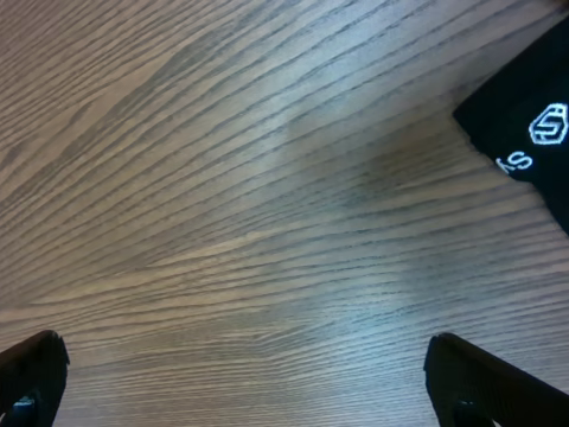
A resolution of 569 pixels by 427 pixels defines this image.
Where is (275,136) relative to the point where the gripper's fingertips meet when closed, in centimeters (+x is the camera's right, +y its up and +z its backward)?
(0.4, 7.9, -13.1)

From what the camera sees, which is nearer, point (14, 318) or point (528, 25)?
point (528, 25)

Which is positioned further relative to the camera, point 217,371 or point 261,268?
point 217,371

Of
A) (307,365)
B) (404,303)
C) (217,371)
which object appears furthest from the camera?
(217,371)

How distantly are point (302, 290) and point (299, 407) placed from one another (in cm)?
9.9

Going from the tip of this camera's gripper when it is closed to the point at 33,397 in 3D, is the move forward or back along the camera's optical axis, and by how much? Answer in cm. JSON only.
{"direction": "back", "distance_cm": 1.8}

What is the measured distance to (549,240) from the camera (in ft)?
0.70

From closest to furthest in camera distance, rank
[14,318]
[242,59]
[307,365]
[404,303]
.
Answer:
[242,59] < [404,303] < [307,365] < [14,318]

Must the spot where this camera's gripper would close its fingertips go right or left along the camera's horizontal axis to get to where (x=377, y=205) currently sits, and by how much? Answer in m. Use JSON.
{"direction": "right", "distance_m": 0.062}

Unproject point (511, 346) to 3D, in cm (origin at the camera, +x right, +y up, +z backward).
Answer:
(13.2, -7.8, -23.8)

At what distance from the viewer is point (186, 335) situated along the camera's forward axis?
0.948ft

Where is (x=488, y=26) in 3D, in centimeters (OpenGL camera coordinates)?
(9.5, 8.7, -18.8)

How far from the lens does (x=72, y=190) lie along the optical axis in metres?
0.27

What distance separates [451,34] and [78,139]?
234 millimetres

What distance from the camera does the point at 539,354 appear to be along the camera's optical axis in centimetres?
23.5

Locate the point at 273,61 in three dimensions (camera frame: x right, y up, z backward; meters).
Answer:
(-0.007, 0.084, -0.212)

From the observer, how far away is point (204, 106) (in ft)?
0.75

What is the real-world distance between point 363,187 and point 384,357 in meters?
0.12

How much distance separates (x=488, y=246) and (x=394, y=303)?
0.204 feet

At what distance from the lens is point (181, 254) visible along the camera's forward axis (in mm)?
266

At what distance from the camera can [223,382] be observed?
297mm

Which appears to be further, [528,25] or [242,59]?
[242,59]

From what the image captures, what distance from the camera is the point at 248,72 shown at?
0.710 ft

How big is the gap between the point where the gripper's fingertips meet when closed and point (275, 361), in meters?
0.20

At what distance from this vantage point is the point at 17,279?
1.025 feet

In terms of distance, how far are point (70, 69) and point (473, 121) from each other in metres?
0.24

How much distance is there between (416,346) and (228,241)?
13.7cm
